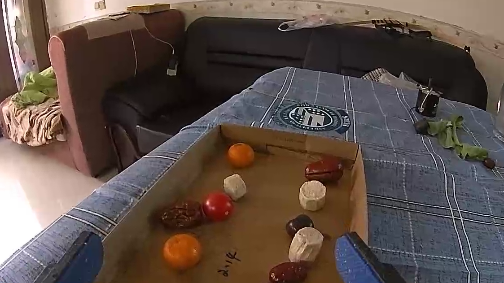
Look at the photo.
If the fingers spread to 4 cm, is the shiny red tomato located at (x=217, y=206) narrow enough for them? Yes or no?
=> Yes.
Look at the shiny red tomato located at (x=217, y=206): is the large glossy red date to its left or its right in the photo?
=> Right.
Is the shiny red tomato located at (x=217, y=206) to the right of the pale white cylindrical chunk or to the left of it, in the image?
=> Left.
